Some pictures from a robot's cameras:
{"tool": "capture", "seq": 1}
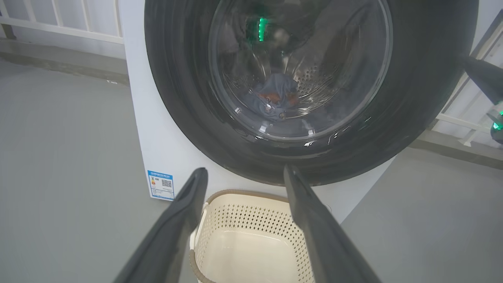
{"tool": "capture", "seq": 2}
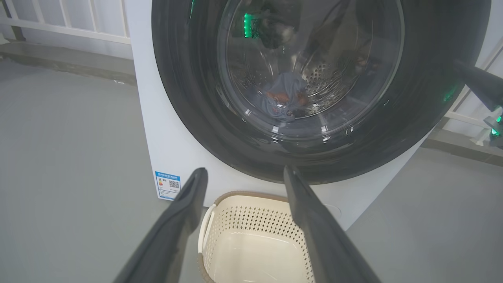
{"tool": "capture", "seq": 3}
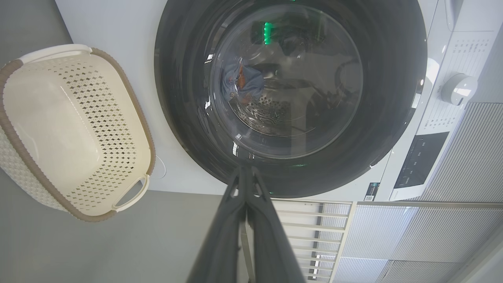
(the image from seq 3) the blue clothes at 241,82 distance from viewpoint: 397 mm
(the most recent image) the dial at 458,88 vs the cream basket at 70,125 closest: the dial
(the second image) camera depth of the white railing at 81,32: 980 mm
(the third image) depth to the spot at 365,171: 371 mm
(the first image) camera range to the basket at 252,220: 533 mm
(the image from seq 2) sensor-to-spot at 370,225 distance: 606 mm
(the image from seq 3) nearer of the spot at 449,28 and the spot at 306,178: the spot at 449,28
